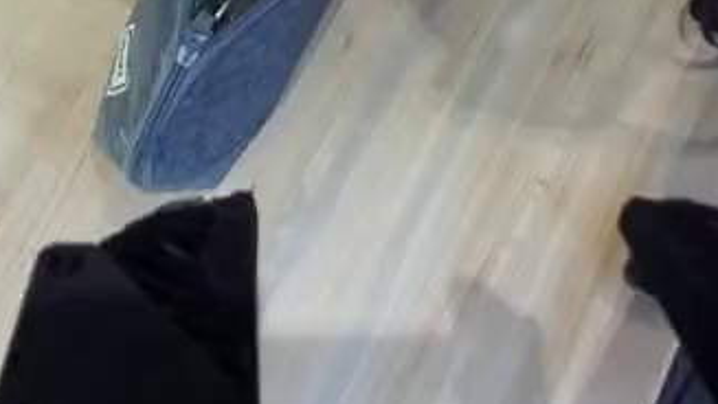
the spot at x=156, y=163 depth from viewpoint - 39.2 centimeters.
range delta the spot at x=84, y=5 minus the spot at x=170, y=154 - 6.6 centimeters.
3D distance between the spot at x=532, y=209 and the spot at x=84, y=5 - 28.8 centimeters.
range to the spot at x=216, y=91 - 38.5 centimeters.
distance from camera to the spot at x=532, y=209 - 46.7 centimeters.
